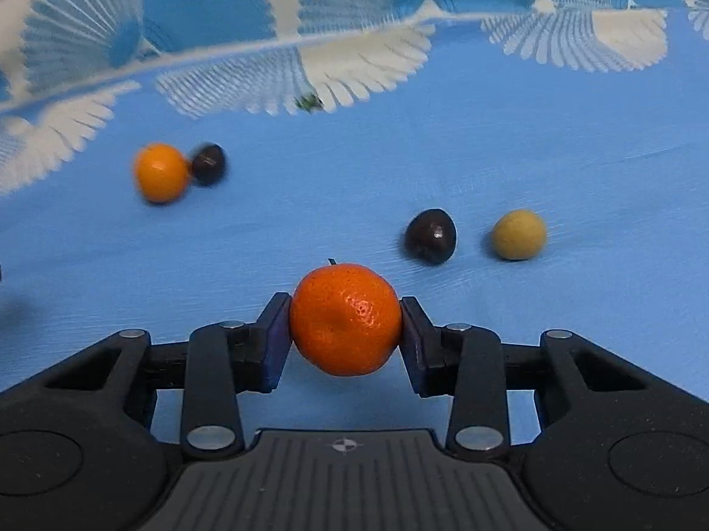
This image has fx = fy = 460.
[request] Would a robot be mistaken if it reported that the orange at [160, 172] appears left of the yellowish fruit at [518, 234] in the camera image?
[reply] no
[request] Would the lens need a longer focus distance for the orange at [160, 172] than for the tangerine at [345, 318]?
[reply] yes
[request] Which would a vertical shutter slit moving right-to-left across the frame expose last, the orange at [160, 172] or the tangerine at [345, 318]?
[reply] the orange
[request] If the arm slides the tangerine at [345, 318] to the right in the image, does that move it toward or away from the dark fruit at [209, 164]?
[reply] away from
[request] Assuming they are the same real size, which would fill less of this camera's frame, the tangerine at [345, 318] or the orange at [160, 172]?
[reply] the orange
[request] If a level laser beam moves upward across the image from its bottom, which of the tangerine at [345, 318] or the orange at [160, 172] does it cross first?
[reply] the tangerine
